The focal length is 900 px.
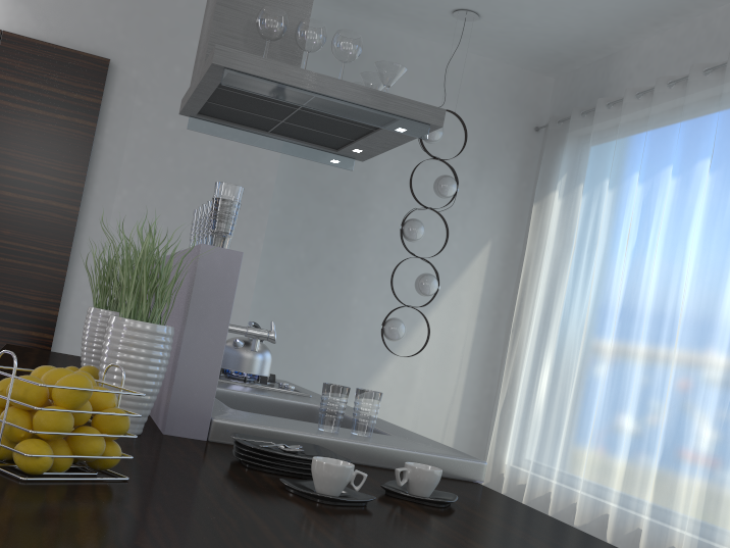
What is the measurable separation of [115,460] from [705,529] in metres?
3.84

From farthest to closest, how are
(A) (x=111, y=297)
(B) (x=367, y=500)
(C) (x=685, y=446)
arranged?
(C) (x=685, y=446)
(A) (x=111, y=297)
(B) (x=367, y=500)

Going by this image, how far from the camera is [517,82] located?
7124 mm

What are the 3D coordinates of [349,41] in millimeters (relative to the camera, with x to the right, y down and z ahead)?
(-61, -884, 3491)

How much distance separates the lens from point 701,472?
4.56 metres

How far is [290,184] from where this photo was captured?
21.4ft

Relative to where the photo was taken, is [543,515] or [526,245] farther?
[526,245]

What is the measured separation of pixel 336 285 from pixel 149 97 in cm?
200

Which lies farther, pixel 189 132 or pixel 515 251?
pixel 515 251

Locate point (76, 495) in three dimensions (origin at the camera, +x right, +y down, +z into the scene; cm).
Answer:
(-40, 31, 124)

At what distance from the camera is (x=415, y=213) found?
683cm

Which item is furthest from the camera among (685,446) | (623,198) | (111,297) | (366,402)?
(623,198)

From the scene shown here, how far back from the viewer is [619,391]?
5.44 metres

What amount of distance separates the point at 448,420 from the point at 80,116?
3.48 meters

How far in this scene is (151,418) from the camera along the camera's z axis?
228cm

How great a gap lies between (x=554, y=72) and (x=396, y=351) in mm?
2476

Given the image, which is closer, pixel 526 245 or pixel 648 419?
pixel 648 419

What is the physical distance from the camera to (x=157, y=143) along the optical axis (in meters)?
5.39

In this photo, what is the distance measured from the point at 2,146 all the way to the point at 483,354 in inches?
149

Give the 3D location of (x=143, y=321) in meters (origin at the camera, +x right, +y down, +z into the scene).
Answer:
(-0.47, 0.10, 1.91)

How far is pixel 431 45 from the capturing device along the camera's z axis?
6.90 m

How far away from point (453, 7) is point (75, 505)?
18.1ft

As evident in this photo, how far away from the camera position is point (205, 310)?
2.08 metres
